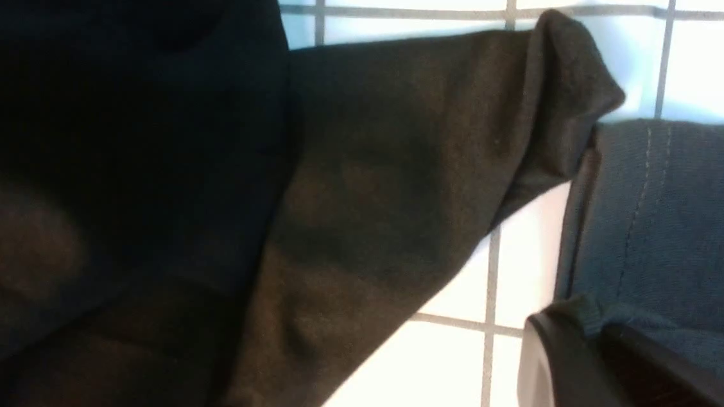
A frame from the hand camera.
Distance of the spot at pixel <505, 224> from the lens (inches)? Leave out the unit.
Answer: 5.9
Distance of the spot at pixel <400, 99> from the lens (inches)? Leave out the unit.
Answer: 5.4
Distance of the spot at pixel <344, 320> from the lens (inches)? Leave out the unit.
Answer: 5.6
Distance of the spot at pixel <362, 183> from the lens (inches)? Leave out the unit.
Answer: 5.4
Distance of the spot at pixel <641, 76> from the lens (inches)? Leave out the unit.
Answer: 5.7
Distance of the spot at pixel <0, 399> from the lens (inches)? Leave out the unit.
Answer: 3.8
